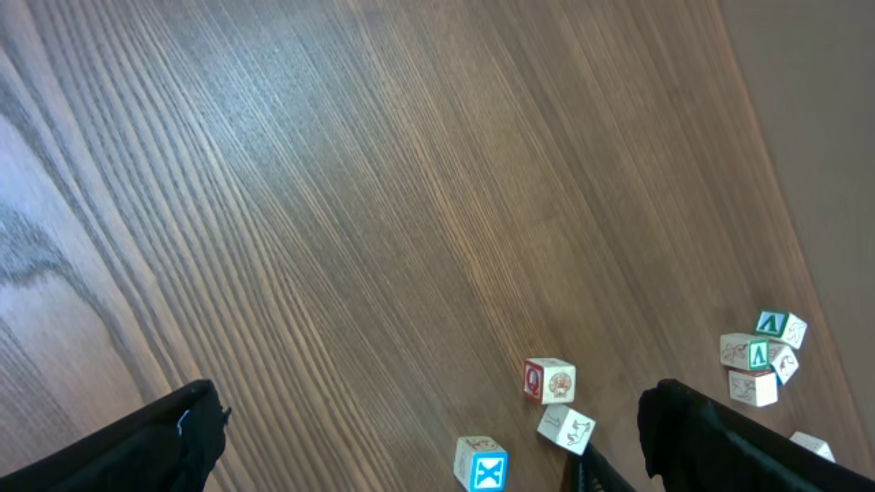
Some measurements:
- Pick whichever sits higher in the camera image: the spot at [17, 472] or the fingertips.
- The fingertips are higher in the camera image.
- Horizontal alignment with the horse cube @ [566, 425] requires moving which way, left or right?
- Easy: right.
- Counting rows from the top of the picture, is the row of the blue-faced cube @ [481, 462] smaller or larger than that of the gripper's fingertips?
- The row number is larger for the blue-faced cube @ [481, 462].
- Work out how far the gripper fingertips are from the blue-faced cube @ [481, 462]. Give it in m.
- Distance is 0.267m.
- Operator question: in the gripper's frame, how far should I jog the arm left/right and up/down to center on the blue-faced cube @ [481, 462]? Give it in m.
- The gripper should go 0.033m to the right and 0.216m down.
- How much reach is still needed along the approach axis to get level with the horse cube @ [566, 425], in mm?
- Estimated 185mm.
